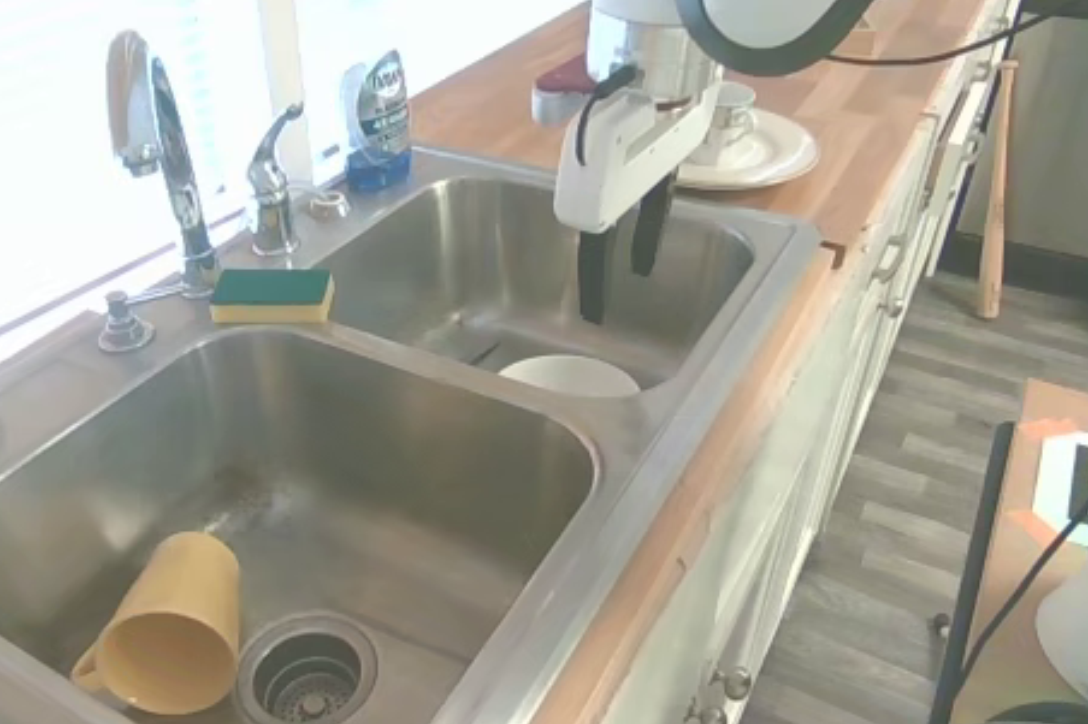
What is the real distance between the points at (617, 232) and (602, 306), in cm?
6.3
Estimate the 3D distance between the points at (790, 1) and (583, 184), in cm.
17.6
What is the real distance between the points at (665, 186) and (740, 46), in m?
0.239
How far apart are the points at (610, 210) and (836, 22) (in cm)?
19.0
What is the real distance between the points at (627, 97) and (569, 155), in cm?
5.9
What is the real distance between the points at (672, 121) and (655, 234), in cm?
10.5
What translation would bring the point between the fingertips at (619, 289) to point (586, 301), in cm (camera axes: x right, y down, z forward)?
-3.2, 1.1, -3.8
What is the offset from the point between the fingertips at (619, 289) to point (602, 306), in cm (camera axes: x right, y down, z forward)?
-2.1, 1.5, -4.5
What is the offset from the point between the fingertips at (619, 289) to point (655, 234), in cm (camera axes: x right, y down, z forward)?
3.0, -4.4, 0.4
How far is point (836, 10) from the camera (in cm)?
47.6
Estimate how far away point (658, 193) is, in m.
0.745
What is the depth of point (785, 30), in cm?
48.6
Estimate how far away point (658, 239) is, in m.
0.765
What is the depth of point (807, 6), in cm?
47.6
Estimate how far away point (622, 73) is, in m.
0.617
